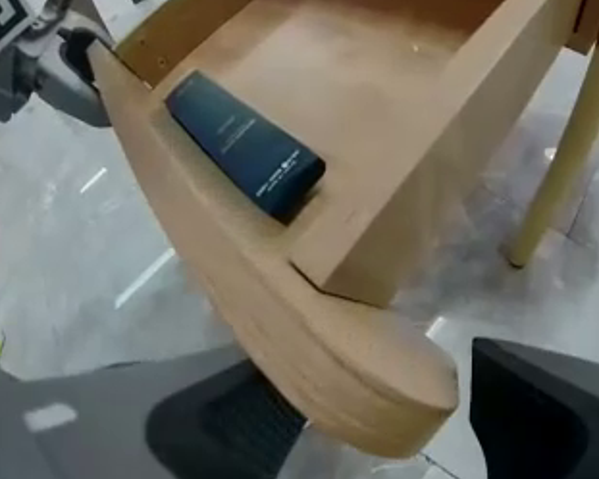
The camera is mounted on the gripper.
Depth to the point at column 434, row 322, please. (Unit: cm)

37

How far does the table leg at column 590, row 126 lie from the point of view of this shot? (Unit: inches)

7

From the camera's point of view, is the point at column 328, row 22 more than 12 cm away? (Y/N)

Y

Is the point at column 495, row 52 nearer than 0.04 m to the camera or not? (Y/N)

N

